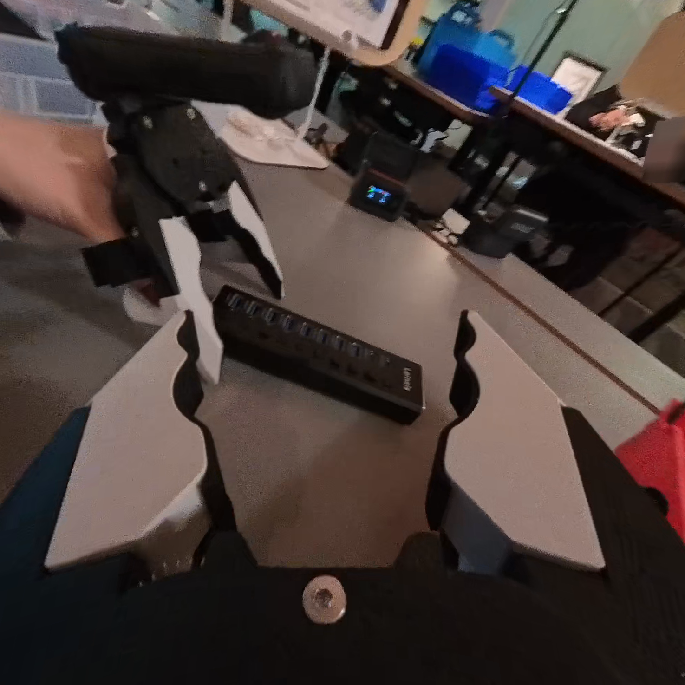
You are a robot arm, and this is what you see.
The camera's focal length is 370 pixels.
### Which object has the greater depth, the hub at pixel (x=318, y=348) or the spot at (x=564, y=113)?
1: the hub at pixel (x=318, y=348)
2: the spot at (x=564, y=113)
2: the spot at (x=564, y=113)

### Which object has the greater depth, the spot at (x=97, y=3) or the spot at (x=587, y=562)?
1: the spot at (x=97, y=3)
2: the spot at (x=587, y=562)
1: the spot at (x=97, y=3)

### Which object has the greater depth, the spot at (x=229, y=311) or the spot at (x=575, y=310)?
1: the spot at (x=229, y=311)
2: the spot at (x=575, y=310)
2: the spot at (x=575, y=310)

